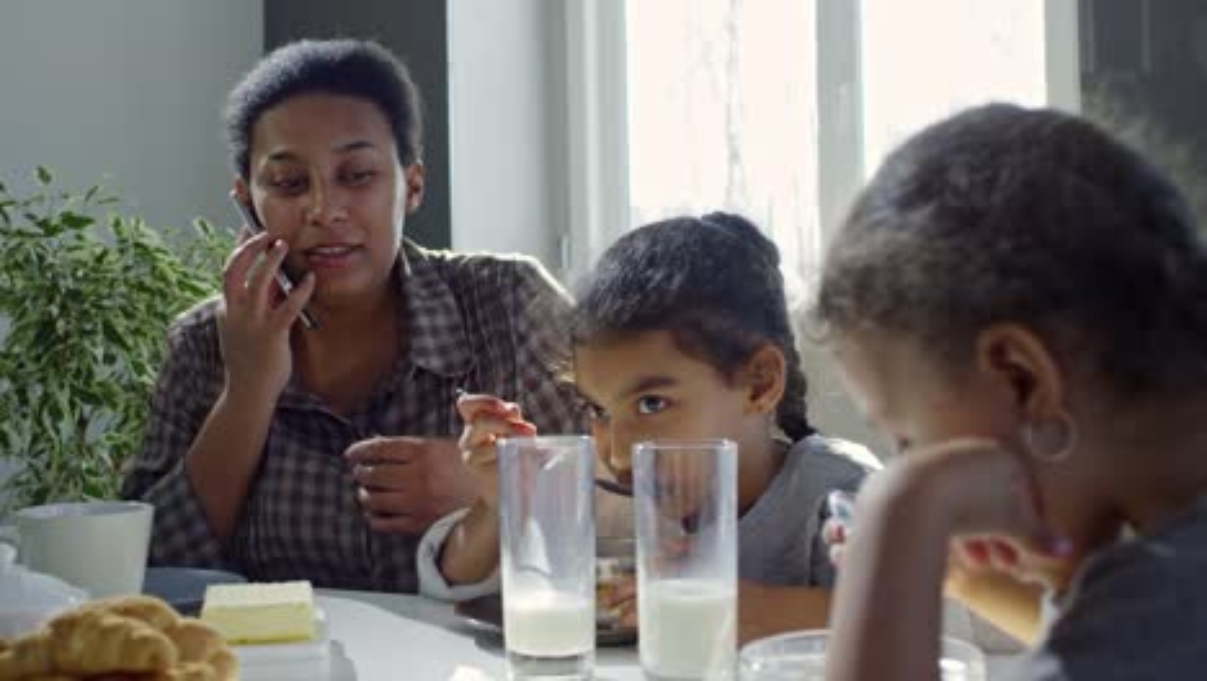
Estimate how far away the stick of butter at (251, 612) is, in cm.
99.4
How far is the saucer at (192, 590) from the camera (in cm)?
125.1
